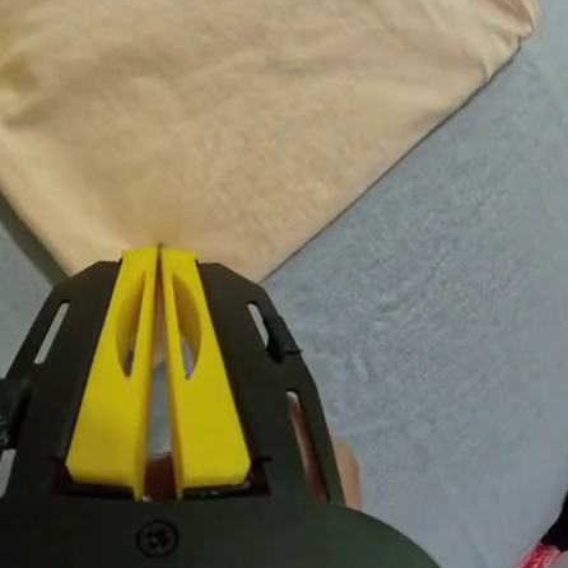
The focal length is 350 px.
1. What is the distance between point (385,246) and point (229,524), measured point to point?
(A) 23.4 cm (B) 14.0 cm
A
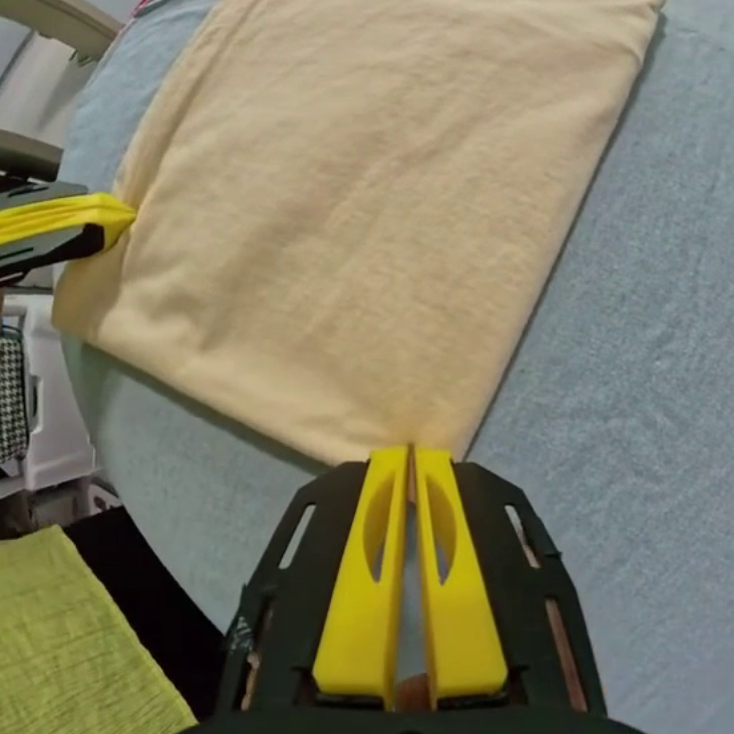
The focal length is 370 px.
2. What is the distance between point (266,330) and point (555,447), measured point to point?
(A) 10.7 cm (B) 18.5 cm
B
